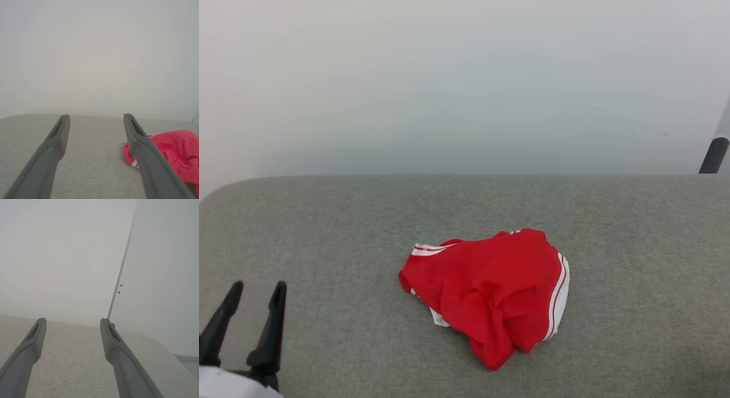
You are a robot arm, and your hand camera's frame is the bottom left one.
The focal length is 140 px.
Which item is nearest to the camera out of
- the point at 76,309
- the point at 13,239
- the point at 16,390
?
the point at 16,390

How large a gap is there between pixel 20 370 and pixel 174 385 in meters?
0.37

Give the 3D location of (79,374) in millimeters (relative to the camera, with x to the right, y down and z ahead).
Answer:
(-40, 154, 276)

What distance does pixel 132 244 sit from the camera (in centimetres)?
63.9

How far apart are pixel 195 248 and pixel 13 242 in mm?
799

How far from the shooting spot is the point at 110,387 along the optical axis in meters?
0.27

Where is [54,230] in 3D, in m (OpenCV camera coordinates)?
(-0.174, -0.268, 0.518)

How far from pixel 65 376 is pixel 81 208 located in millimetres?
549

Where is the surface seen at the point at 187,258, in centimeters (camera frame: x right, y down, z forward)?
(40.1, -18.4, 71.5)

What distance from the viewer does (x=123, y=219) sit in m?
0.56

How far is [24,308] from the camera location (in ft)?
1.96

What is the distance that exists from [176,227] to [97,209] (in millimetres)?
359

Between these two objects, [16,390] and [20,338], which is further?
[20,338]

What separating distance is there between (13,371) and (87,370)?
0.26m

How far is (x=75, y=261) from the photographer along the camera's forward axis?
0.58 metres

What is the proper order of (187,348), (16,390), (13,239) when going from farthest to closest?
(187,348) → (13,239) → (16,390)

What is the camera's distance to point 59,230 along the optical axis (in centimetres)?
52.1

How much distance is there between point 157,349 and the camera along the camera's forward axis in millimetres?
466

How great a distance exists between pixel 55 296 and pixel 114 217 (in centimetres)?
40.2

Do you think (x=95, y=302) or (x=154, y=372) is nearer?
(x=154, y=372)

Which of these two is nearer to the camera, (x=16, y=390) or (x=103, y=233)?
(x=16, y=390)

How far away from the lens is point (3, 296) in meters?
0.56

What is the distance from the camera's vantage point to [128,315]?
769mm
